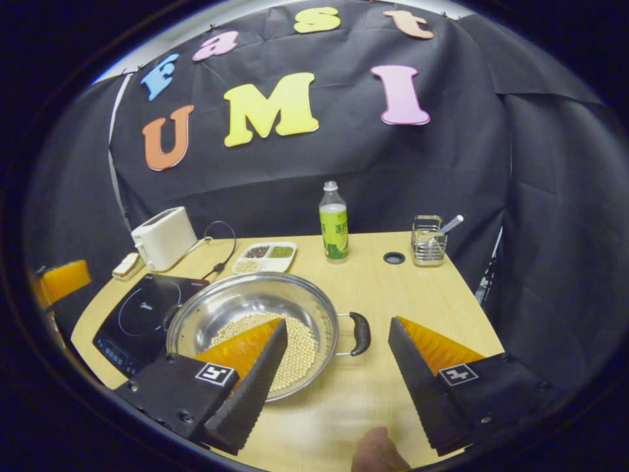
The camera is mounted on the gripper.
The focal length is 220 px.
The surface at (251,214) and the surface at (184,282): which one is nearer to the camera?
The surface at (184,282).
Depth to the surface at (350,152), please.
67.6 centimetres.
i need the depth for the surface at (219,183)
78.0 centimetres.
How far away from the viewer does the surface at (390,358) sit?
25.0 centimetres.
Where along the depth axis is the surface at (298,180), counting from the camera?
74.9 centimetres.
How far does the surface at (413,382) lie from the point of view of this shot?
7.5 centimetres.
